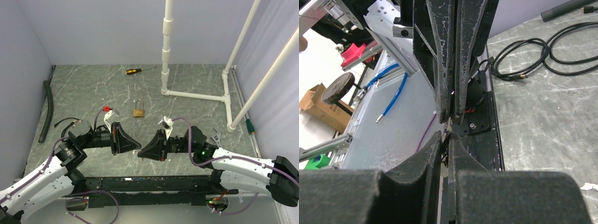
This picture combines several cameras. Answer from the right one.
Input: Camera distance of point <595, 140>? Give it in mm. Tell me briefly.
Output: In camera coordinates, point <595, 140> has a depth of 304 mm.
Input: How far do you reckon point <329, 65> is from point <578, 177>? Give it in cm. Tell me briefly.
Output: In the real scene, point <329, 65> and point <578, 177> are separated by 328.3 cm, point to point.
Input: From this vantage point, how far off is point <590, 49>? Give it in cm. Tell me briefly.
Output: Point <590, 49> lies at roughly 41.3 cm from the camera.
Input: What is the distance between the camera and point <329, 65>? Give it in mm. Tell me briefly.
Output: Point <329, 65> is at a depth of 2884 mm.
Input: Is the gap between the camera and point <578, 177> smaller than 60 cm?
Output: yes
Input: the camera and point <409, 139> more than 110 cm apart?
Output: no
